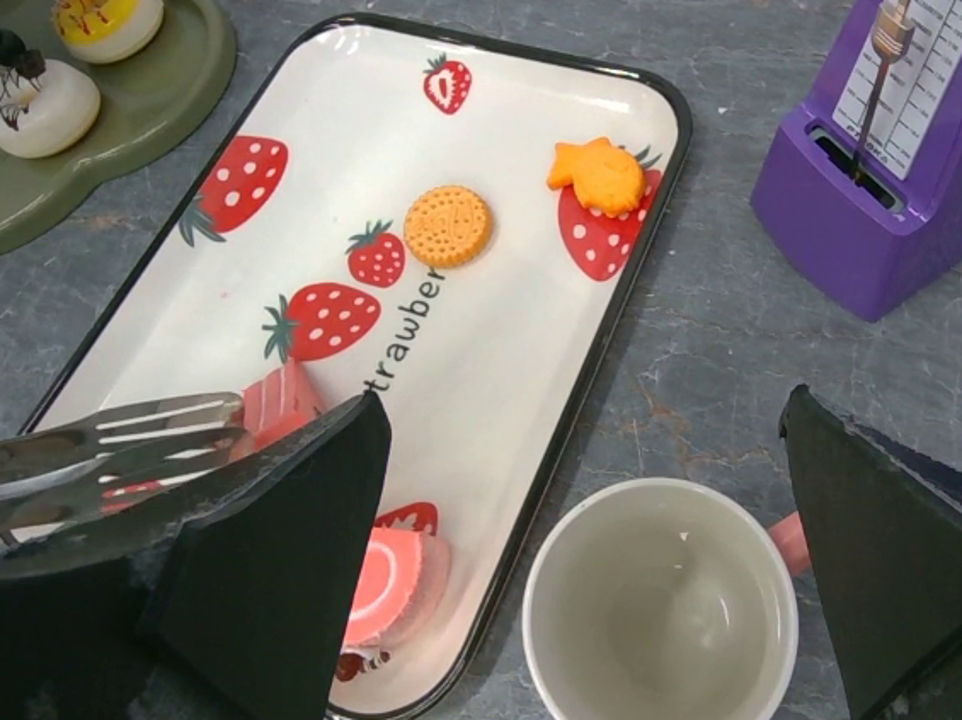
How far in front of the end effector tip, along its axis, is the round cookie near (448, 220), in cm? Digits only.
21.3
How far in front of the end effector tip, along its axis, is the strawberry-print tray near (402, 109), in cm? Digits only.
30.1
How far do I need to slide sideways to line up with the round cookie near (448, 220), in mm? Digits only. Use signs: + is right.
-76
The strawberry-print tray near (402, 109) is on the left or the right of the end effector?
left
